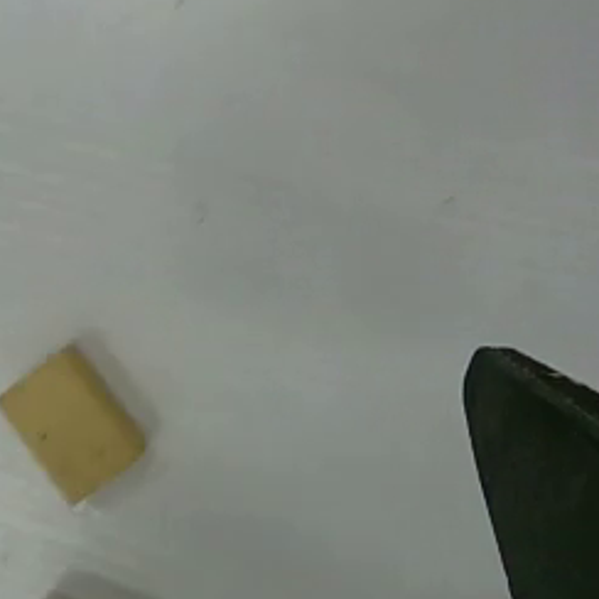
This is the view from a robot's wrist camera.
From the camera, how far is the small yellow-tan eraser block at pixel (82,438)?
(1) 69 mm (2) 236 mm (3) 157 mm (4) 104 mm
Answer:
2
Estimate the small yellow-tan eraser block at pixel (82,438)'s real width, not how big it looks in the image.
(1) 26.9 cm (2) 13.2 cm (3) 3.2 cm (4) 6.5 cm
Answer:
3
